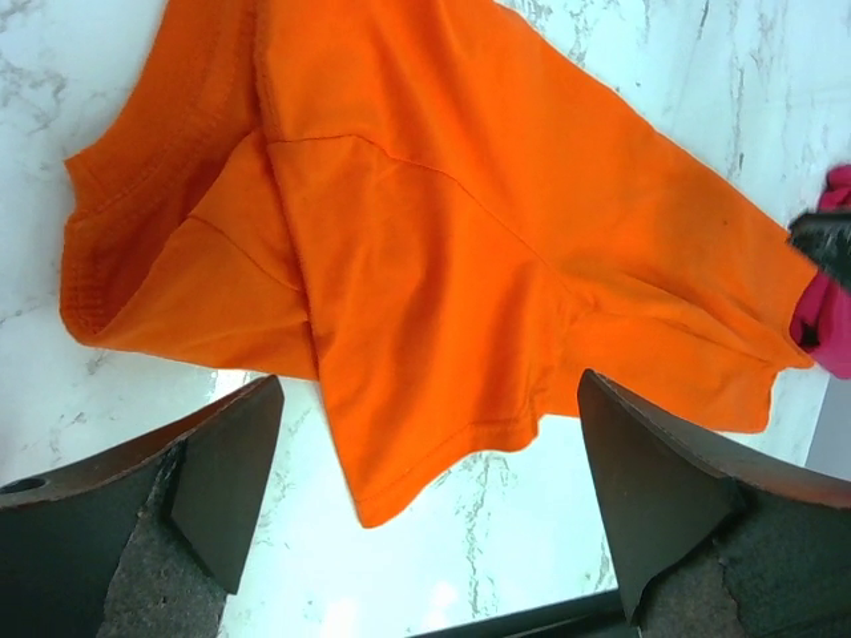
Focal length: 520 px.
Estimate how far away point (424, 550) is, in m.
0.301
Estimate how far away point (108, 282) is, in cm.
17.7
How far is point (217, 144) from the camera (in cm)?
18.5
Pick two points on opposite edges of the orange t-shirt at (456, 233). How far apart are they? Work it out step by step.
True span ≈ 23.4 cm
Endpoints: (331, 428), (568, 61)
Span in the image = √((568 - 331)² + (428 - 61)²) = 437 px
